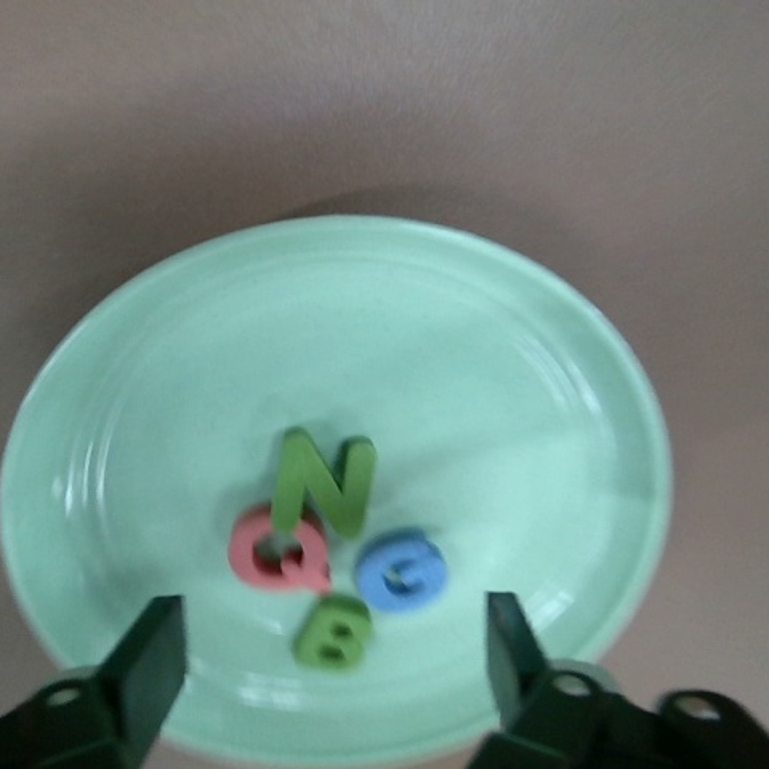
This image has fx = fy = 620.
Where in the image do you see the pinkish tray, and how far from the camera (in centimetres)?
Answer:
no pinkish tray visible
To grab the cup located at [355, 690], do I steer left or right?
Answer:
not visible
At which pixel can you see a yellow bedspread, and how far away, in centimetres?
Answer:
not in this picture
How far ahead of your fingertips is the mint-green round plate located at [149, 369], counting only the way the gripper faces (centimetres)?
Answer:
2
